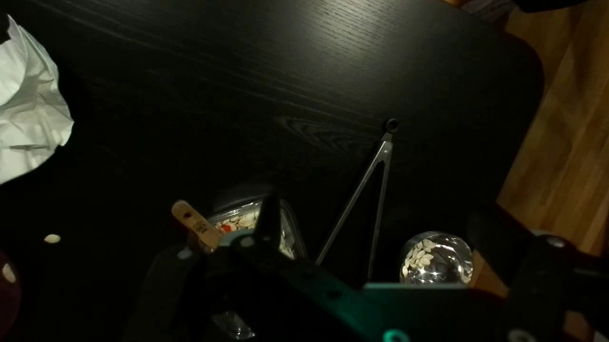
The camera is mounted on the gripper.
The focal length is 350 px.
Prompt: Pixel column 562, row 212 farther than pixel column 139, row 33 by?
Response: Just about 115.7 centimetres.

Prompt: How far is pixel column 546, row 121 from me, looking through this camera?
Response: I'd say 148.1 centimetres.

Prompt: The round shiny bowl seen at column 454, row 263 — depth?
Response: Roughly 54.4 centimetres.

